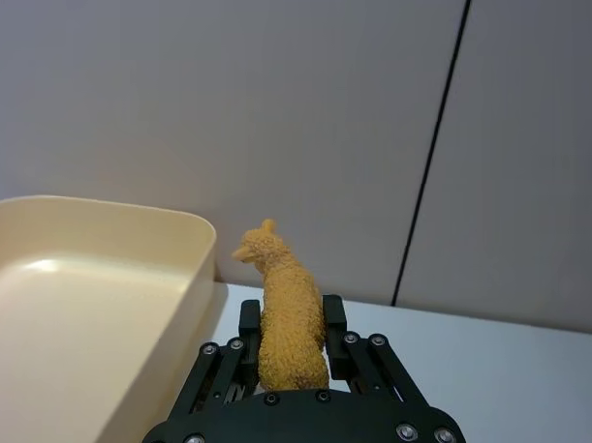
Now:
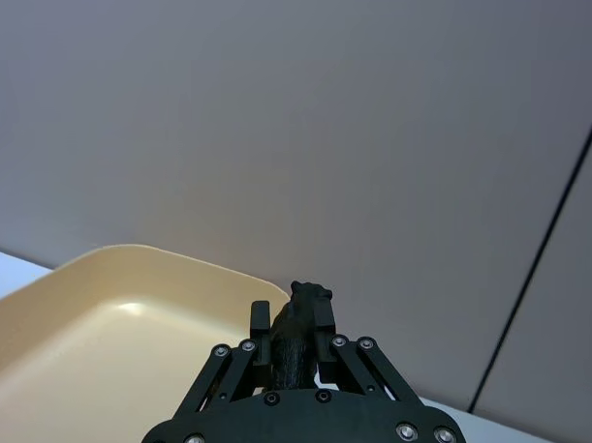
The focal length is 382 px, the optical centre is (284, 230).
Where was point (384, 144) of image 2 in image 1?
[280, 52]
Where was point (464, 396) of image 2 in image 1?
[386, 293]
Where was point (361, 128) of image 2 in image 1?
[256, 37]
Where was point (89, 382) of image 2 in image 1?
[8, 340]
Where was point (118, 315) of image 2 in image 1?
[30, 275]
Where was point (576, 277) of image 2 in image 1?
[464, 163]
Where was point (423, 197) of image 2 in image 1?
[325, 104]
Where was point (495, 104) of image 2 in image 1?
out of view
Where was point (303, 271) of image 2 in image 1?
[222, 197]
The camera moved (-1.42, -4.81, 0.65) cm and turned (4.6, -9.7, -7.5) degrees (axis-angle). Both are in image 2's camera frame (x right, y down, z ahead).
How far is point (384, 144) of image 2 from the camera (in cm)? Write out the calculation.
In image 1: (280, 52)
Lens distortion: small
With the camera's turn undone = (280, 52) rotated by (-4.6, 9.7, 7.5) degrees = (365, 90)
Disparity in y = 90 - 144 = -54 px
Pixels from centre = 90 - 230 = -140 px
Depth = (focal length * move down - pixels from centre * move ahead) / disparity = (382 * (-4.81) - (-140) * 0.65) / (-54) = (-1837.42 - (-91)) / (-54) = -1746.42 / (-54) = 32.3 cm
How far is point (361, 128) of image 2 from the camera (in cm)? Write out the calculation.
In image 1: (256, 37)
Lens distortion: small
With the camera's turn undone = (256, 37) rotated by (-4.6, 9.7, 7.5) degrees = (343, 75)
Disparity in y = 75 - 128 = -53 px
Pixels from centre = 75 - 230 = -155 px
Depth = (focal length * move down - pixels from centre * move ahead) / disparity = (382 * (-4.81) - (-155) * 0.65) / (-53) = (-1837.42 - (-100.75)) / (-53) = -1736.67 / (-53) = 32.8 cm
